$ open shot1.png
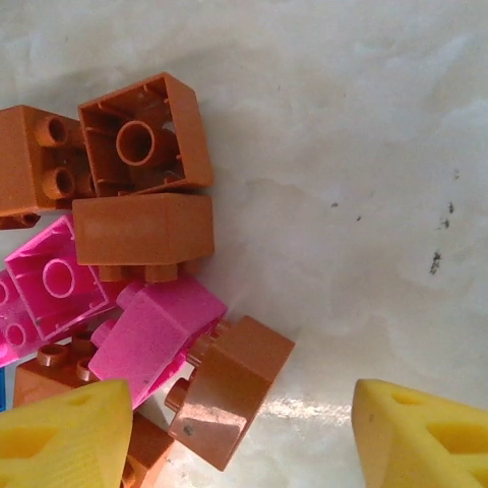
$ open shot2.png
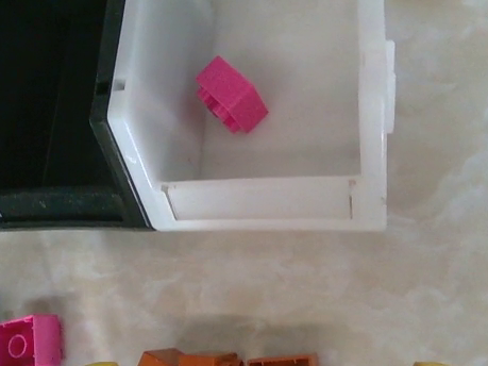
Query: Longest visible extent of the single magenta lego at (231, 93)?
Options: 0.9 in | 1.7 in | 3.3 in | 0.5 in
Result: 1.7 in
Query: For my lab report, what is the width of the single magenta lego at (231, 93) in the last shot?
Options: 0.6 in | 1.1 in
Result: 1.1 in
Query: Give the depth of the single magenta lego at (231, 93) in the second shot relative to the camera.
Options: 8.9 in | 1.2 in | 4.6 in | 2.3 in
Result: 8.9 in
